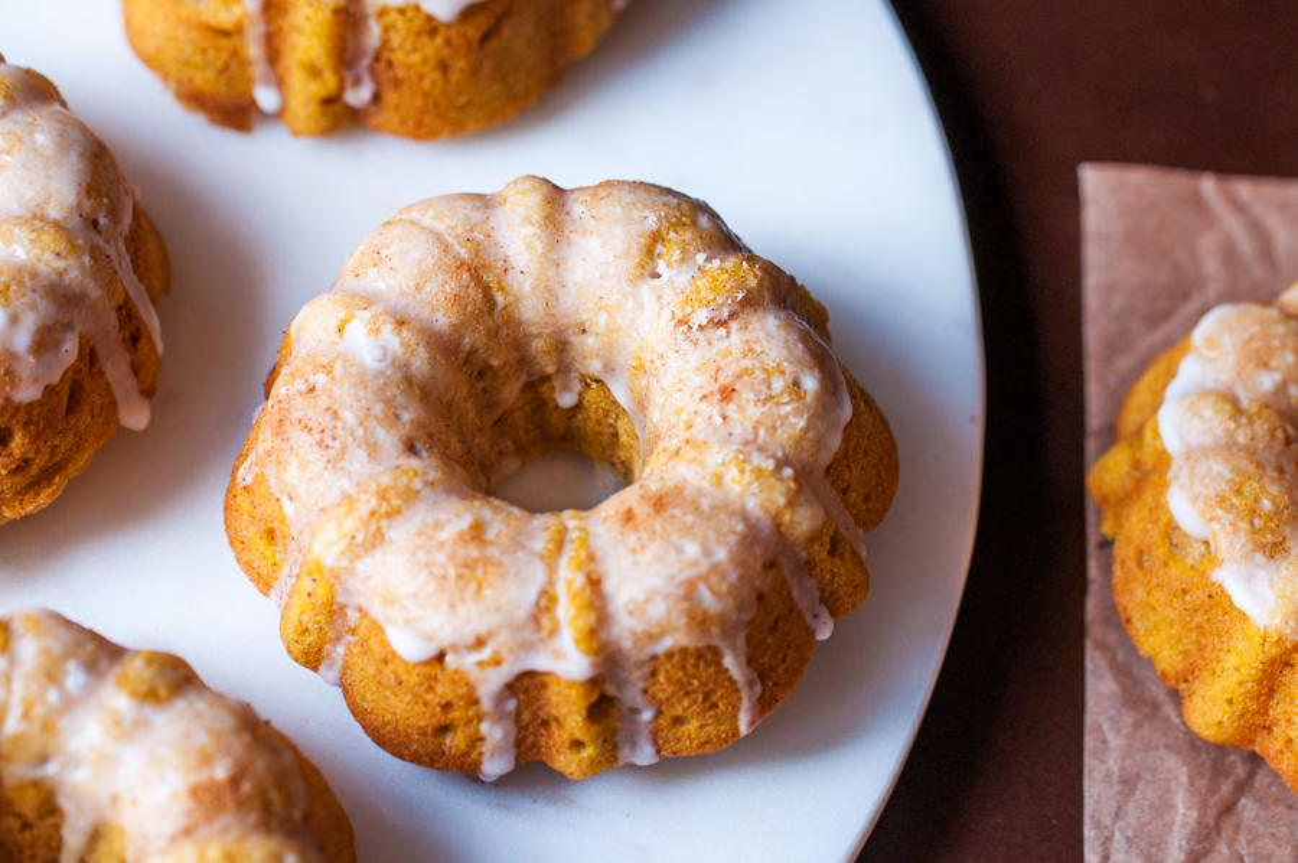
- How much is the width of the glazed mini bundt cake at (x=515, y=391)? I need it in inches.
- Best guess: 3.9 inches.
